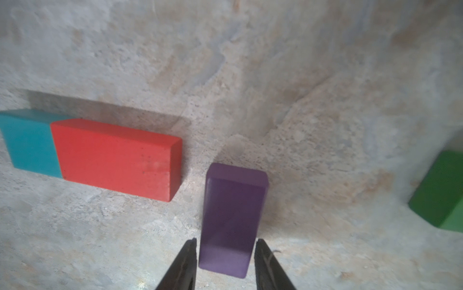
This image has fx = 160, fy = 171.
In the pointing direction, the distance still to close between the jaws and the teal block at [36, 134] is 0.5 in.
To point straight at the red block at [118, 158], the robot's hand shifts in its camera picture up.
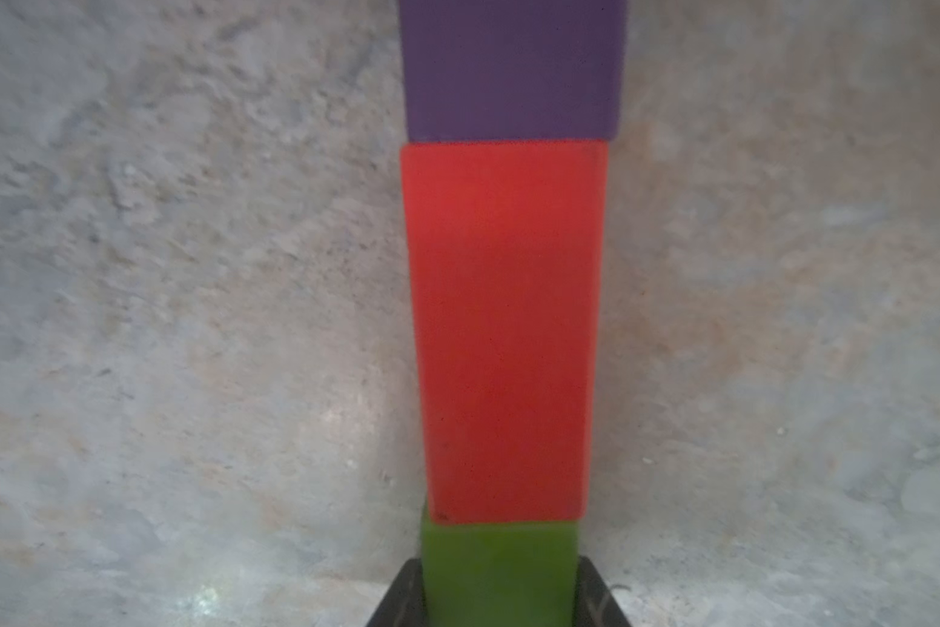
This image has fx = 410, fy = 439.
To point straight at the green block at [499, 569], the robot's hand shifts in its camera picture up.
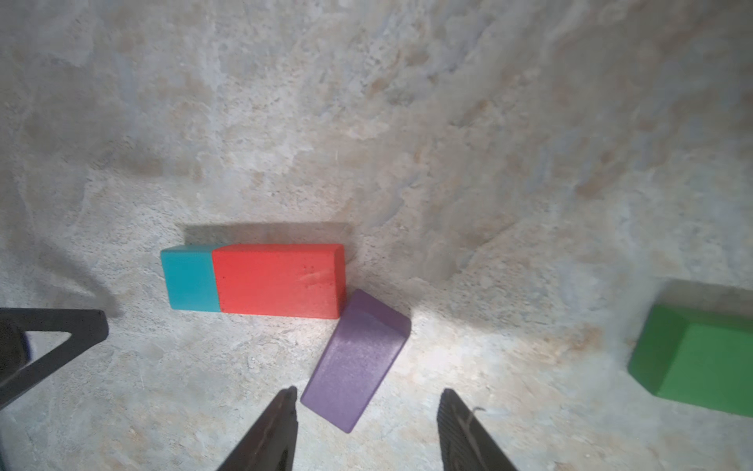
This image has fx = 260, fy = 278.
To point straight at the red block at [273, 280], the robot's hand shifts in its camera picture up.
